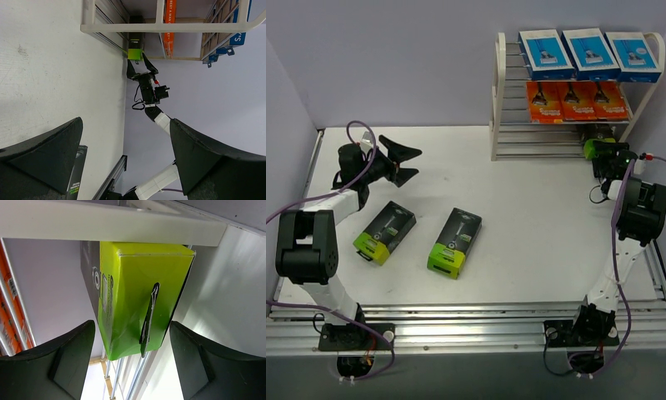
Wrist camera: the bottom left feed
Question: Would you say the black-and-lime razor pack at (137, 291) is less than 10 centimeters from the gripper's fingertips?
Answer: Yes.

